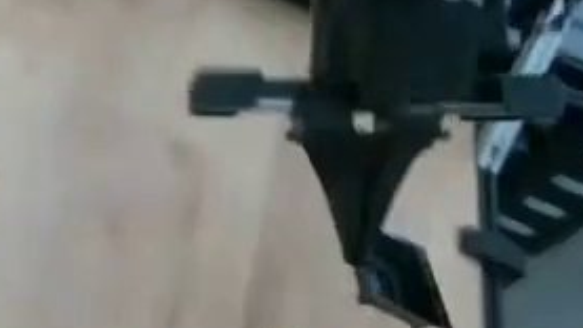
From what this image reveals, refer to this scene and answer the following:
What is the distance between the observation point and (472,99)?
0.361m

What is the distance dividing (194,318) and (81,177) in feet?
0.411

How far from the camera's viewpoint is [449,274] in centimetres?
56.2

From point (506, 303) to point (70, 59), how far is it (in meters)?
0.400

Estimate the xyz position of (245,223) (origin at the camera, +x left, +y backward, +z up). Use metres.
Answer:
(0.035, -0.498, -0.044)

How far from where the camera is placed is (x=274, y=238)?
1.650ft

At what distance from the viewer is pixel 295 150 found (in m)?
0.564

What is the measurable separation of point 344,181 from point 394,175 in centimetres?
2.5

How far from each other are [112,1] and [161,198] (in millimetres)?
195

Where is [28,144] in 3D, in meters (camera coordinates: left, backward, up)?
(0.182, -0.452, 0.015)

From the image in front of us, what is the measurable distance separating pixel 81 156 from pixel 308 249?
179 millimetres

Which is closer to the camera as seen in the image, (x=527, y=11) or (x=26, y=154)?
(x=26, y=154)

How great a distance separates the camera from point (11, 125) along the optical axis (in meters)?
0.455

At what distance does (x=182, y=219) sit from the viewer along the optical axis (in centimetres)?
47.5

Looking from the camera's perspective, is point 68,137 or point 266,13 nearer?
point 68,137

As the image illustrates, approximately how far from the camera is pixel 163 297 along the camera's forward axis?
432 mm

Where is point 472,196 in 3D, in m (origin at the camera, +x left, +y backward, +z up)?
(-0.150, -0.628, -0.030)

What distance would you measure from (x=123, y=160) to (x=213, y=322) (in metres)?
0.134

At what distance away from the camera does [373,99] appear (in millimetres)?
335

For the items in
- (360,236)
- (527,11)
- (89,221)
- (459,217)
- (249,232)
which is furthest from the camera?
(527,11)

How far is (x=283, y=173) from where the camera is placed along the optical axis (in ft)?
1.783

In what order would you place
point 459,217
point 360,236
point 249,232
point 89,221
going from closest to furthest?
1. point 360,236
2. point 89,221
3. point 249,232
4. point 459,217

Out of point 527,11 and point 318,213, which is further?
point 527,11
